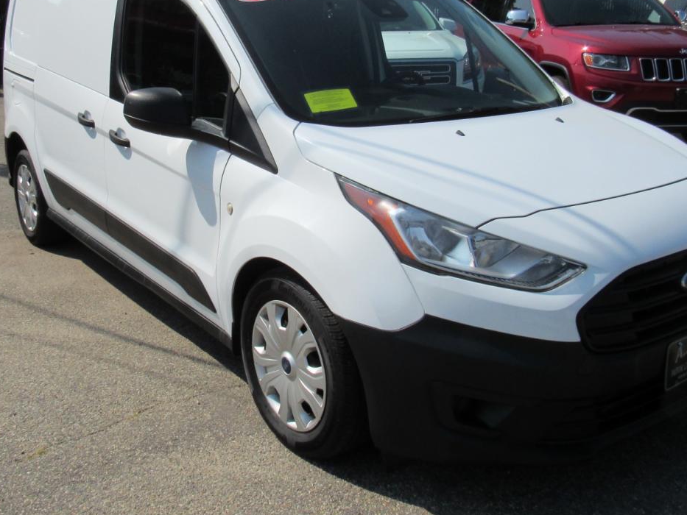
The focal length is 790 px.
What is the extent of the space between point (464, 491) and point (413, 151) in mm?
1241

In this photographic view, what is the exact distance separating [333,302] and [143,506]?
1.01 m

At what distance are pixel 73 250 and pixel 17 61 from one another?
4.53 ft

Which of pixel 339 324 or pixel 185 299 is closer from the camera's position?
pixel 339 324

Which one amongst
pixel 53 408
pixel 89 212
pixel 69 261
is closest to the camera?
pixel 53 408

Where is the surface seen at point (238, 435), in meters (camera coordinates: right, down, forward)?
(-0.43, 0.72, 3.27)

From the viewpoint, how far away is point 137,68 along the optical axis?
385 cm

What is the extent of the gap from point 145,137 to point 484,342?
2.00m

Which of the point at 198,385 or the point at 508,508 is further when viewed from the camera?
the point at 198,385

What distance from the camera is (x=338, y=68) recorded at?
3.36m

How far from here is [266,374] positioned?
314 centimetres

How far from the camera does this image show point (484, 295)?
246 cm

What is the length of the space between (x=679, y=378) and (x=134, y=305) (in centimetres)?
302

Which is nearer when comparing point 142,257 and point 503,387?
point 503,387

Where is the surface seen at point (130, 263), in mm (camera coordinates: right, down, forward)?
(-1112, 32, 4103)

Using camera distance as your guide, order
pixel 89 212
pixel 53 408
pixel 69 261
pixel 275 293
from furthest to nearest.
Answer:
pixel 69 261 → pixel 89 212 → pixel 53 408 → pixel 275 293

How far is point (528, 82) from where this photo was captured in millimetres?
3893

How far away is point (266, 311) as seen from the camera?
303 cm

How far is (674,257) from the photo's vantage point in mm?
2647

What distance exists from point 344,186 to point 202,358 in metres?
1.63

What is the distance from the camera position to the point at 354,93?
3.29 metres

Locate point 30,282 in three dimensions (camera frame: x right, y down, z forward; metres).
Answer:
(-2.01, 0.16, 5.02)

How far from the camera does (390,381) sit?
2594 millimetres
